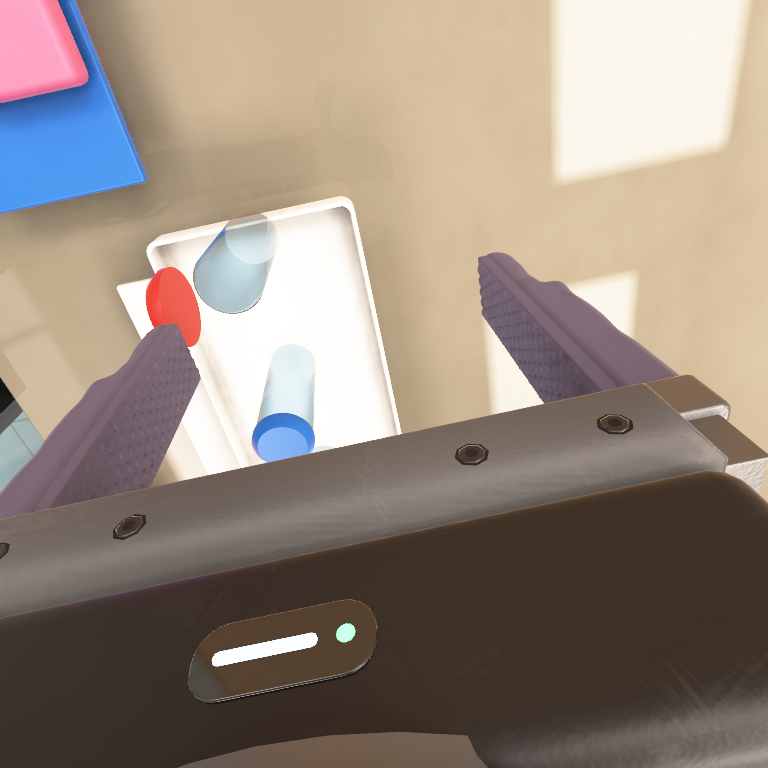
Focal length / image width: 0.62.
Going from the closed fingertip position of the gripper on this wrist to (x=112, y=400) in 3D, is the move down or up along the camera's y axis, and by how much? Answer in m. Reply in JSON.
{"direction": "down", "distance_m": 0.029}

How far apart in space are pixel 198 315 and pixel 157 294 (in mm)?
32

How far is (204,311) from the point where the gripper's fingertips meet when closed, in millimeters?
189

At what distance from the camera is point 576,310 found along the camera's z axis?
12.4 centimetres

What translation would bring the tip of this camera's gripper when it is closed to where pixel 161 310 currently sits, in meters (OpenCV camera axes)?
(-0.068, -0.005, 0.008)

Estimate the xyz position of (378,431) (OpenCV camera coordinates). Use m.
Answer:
(-0.005, 0.039, 0.404)

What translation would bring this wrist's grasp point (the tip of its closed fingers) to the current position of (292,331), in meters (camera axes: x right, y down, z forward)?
(-0.047, -0.014, 0.169)

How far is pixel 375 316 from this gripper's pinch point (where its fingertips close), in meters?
0.153

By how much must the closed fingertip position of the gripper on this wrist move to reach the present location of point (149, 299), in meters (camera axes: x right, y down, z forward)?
(-0.074, -0.009, 0.010)

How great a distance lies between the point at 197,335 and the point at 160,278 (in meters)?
0.032

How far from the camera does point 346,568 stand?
0.056m

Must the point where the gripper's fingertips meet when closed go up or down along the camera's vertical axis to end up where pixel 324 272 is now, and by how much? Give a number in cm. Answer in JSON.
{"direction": "up", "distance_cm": 5.2}

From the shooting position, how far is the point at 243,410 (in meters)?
0.381

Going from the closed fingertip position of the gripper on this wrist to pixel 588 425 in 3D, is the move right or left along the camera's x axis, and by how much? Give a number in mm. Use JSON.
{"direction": "right", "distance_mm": 48}

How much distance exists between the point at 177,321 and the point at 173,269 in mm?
23

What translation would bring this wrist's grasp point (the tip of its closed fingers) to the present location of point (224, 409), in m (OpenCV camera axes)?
(-0.102, 0.043, 0.186)

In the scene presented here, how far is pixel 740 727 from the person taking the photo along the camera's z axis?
0.038m

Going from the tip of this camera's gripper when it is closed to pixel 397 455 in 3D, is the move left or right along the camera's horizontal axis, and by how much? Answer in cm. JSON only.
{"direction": "right", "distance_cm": 2.1}

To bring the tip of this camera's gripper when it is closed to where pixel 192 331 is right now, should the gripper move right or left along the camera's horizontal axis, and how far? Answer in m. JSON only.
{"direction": "left", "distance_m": 0.065}

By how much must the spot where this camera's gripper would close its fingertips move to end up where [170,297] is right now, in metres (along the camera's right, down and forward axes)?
(-0.068, -0.011, 0.016)
